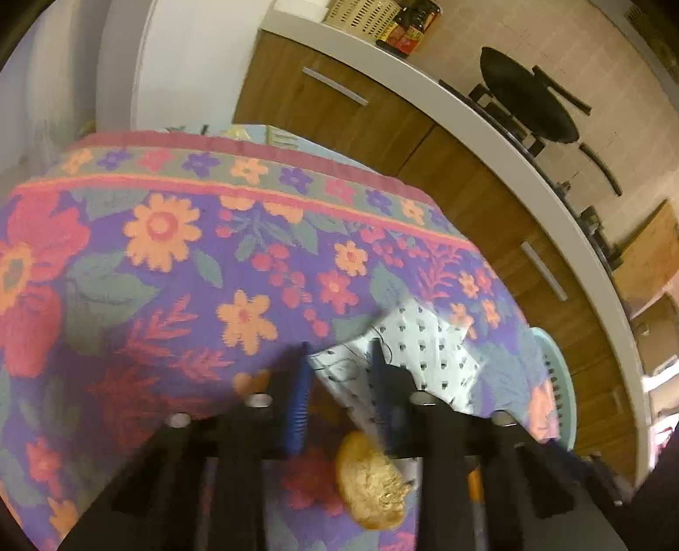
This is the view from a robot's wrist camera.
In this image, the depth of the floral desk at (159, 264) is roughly 0.119 m.
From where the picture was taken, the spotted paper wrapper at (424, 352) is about 0.131 m away.
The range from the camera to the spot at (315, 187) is 0.203 m.
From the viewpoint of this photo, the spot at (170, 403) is 0.089 m away.
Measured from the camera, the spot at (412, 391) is 0.087 m away.
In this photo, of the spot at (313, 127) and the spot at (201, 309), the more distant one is the spot at (313, 127).
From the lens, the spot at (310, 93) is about 0.403 m away.
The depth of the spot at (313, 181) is 0.205 m.
